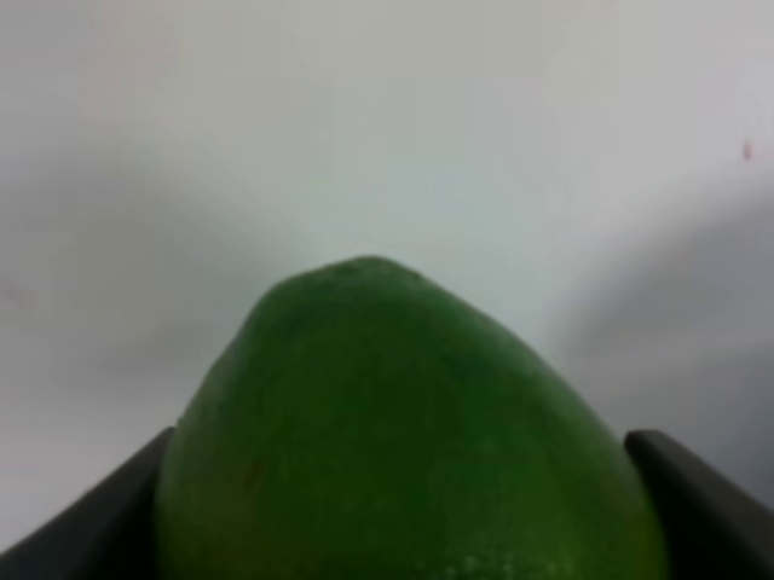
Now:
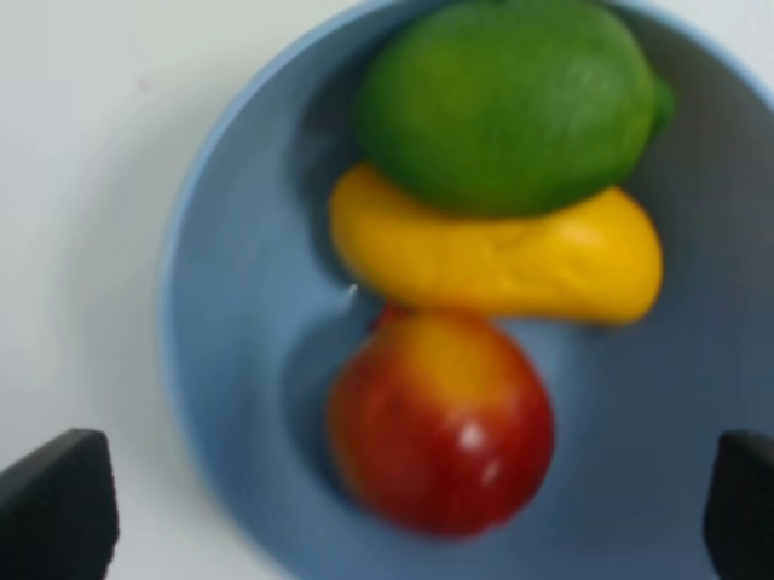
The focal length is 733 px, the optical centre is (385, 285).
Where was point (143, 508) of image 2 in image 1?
out of view
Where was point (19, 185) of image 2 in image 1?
[608, 212]
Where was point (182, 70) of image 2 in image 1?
out of view
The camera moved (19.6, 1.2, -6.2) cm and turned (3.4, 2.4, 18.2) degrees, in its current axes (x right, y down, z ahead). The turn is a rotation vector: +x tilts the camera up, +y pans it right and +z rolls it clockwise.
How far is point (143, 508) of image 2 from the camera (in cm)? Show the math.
Same point in image 1: out of view, so can't triangulate
Estimated depth: about 28.8 cm
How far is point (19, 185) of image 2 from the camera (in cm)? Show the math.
Same point in image 1: (608, 212)
Lens distortion: small
Corrected for the turn = (608, 212) rotated by (-3.4, -2.4, -18.2) degrees = (548, 196)
Parallax in x = 548 - 19 = 529 px
Pixels from centre = 548 - 385 = 163 px
Depth = (focal length * move right - pixels from centre * move ahead) / parallax = (733 * 19.6 - 163 * (-6.2)) / 529 = (14366.8 - (-1010.6)) / 529 = 15377.4 / 529 = 29.1 cm
